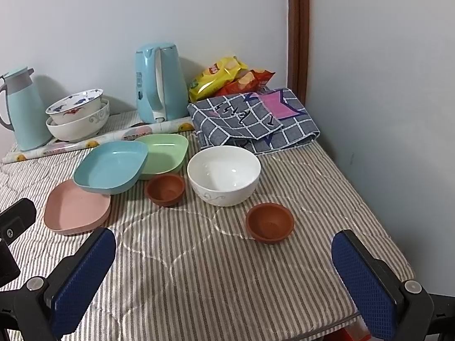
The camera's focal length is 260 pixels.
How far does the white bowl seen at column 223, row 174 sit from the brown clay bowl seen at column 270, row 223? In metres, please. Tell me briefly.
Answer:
Close to 0.129 metres.
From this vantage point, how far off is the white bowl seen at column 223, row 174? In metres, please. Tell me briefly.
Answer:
Its depth is about 0.466 metres.
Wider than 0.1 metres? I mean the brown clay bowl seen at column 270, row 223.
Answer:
no
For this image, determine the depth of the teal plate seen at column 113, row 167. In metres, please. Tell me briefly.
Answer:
Its depth is about 0.475 metres.
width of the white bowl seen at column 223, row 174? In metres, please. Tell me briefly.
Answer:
0.118 metres, roughly.
